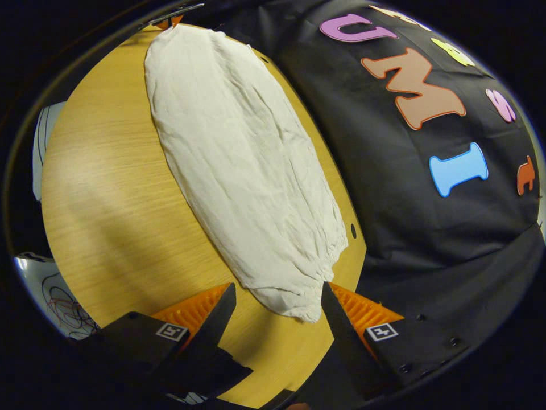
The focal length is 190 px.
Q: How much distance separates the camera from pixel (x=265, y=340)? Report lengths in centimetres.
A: Around 14.7cm
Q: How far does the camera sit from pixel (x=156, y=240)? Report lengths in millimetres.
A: Around 110mm
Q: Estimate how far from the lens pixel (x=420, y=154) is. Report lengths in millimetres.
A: Around 456mm
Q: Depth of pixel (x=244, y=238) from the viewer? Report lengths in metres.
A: Around 0.168m
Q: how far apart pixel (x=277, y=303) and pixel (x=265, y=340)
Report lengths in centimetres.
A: Around 5.4cm
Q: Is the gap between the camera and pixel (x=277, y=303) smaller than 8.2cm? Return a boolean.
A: False
